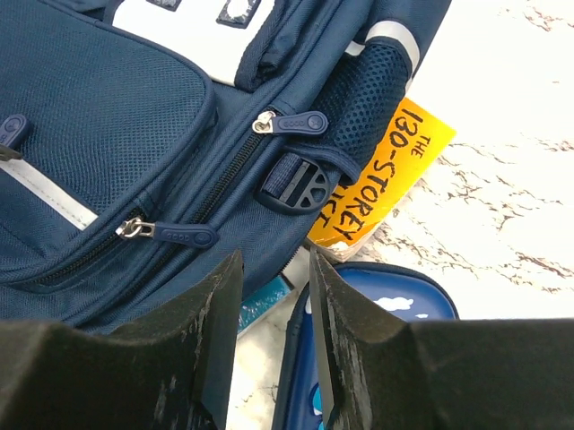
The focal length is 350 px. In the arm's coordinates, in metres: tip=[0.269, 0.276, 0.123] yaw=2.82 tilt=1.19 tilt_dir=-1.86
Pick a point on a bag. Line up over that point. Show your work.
Bag: at (148, 166)
Spot straight below the gripper: (289, 286)
Offset right in the picture ≈ -0.064 m
Offset up in the picture ≈ 0.052 m
Picture right, in the arm's axes = (cos(yaw), sin(yaw)) = (cos(2.82), sin(2.82)) = (-0.949, 0.316)
Picture up, in the arm's axes = (-sin(yaw), cos(yaw)) = (-0.316, -0.949)
Move = offset right × picture right + offset up × picture up = -0.064 × (-0.949, 0.316) + 0.052 × (-0.316, -0.949) = (0.044, -0.070) m
Goal = tip + move = (0.269, 0.276) + (0.044, -0.070) = (0.313, 0.206) m
Distance to move = √(0.044² + (-0.070)²) = 0.083 m
Lined up to begin with (within 0.02 m)? 0.083 ≥ 0.02, so no
